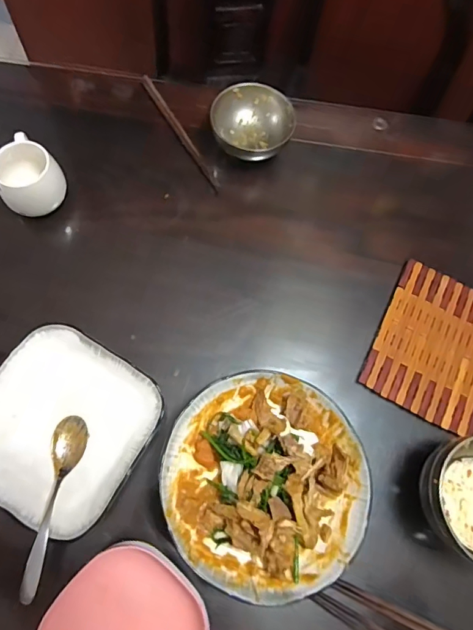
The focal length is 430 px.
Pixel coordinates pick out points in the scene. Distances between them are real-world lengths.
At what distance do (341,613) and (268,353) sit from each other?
28.9cm

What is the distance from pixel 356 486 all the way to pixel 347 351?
0.17m

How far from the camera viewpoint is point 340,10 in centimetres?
116.2

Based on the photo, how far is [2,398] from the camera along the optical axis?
50.2cm

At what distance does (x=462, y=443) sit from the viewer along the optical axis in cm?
50.7

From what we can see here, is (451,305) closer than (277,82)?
Yes

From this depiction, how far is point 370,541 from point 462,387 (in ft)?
0.73

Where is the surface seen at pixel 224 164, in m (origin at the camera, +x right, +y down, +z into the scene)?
(-0.021, -0.251, 0.699)

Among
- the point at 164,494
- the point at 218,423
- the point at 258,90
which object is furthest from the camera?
the point at 258,90

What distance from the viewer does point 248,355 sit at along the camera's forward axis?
1.896 feet

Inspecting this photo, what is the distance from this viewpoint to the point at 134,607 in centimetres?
44.1

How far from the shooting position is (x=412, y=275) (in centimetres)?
63.0

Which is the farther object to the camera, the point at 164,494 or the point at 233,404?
the point at 233,404

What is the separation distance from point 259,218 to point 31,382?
39.1 centimetres

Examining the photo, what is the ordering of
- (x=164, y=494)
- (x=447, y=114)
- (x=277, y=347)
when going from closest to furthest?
(x=164, y=494)
(x=277, y=347)
(x=447, y=114)

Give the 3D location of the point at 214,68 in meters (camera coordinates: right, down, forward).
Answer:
(-0.066, -0.716, 1.203)

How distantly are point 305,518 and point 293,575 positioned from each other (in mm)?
56

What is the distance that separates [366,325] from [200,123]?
41.4 cm

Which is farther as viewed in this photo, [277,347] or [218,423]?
[277,347]

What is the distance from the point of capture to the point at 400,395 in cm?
57.6

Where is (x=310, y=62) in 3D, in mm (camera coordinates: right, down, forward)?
(225, -782, 1298)

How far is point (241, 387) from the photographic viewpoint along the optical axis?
20.76 inches

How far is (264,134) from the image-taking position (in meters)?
0.67
